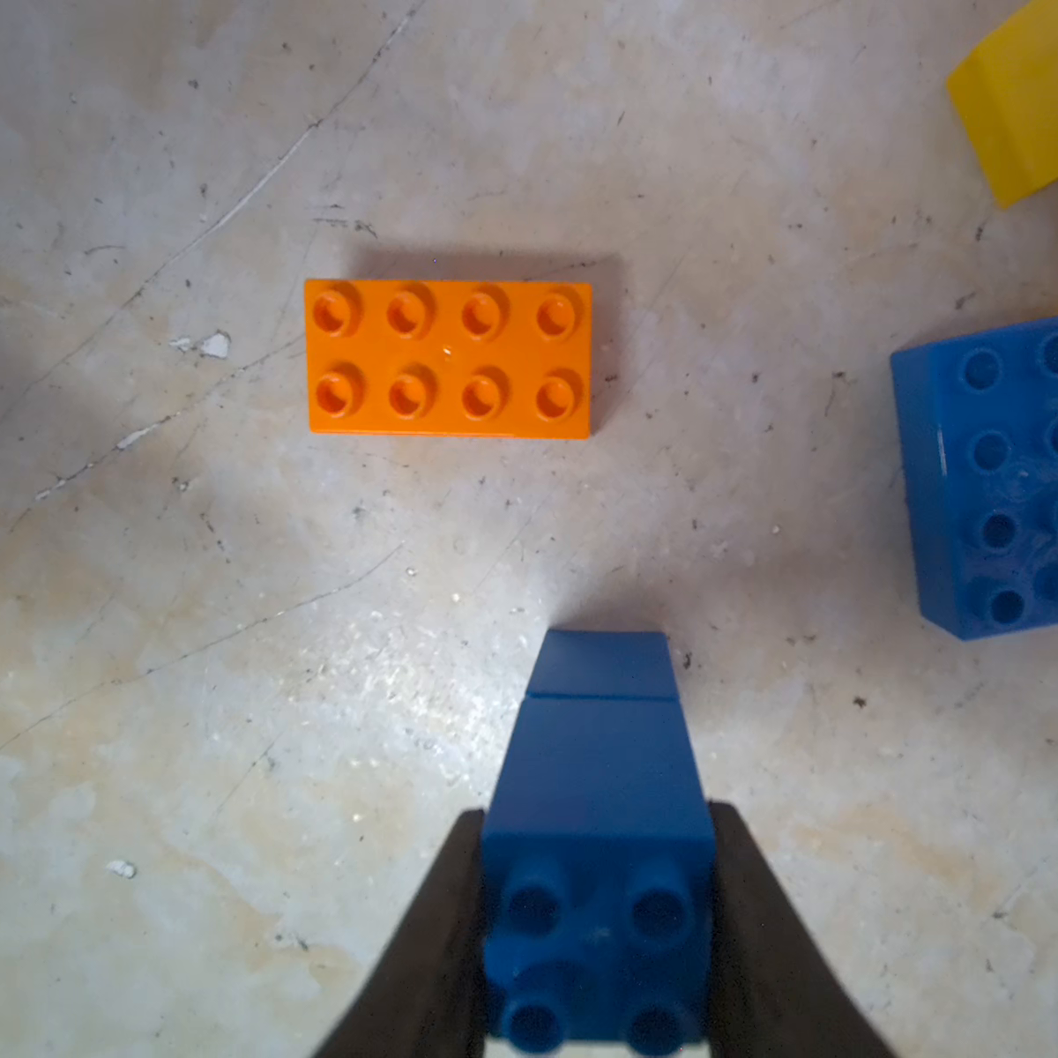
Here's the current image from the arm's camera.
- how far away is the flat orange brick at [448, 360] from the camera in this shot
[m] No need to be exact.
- roughly 0.13m
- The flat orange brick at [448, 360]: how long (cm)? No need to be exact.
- roughly 6cm
